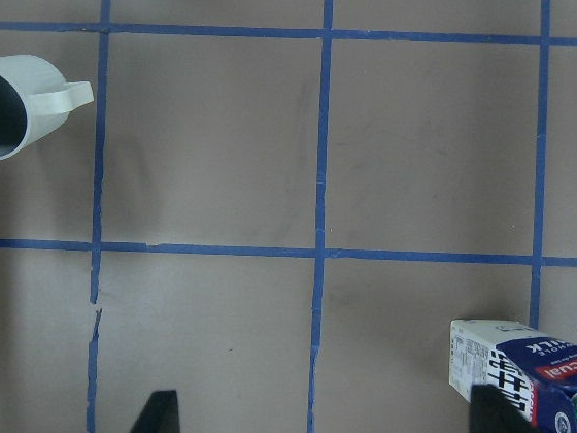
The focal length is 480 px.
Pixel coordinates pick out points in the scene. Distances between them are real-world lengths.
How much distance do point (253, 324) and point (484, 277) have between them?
257 millimetres

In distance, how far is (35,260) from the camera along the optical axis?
523 mm

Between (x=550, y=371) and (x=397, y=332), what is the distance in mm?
182

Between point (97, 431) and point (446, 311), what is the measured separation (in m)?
0.41

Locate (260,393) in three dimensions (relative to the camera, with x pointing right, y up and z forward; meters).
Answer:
(-0.031, -0.194, 0.523)

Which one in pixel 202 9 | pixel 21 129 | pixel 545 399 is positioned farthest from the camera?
pixel 202 9

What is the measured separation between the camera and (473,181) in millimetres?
522

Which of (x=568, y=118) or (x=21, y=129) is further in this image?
(x=568, y=118)

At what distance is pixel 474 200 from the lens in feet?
1.71

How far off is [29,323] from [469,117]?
1.743 ft

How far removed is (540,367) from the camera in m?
0.37

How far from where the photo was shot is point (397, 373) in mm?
524

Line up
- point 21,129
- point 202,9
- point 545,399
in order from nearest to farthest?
point 545,399, point 21,129, point 202,9

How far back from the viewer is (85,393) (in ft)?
1.72

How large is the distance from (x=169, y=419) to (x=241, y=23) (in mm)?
470

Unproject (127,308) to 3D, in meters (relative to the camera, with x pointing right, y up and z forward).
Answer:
(-0.177, -0.101, 0.523)

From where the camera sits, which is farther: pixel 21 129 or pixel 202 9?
pixel 202 9

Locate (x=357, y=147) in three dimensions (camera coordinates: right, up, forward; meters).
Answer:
(0.074, 0.074, 0.522)

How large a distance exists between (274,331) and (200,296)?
90 mm

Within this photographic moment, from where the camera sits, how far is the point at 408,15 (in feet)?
1.71

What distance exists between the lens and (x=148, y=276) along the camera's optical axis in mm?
523

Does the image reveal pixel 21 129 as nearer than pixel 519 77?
Yes

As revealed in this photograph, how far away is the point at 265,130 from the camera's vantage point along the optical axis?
0.52 m
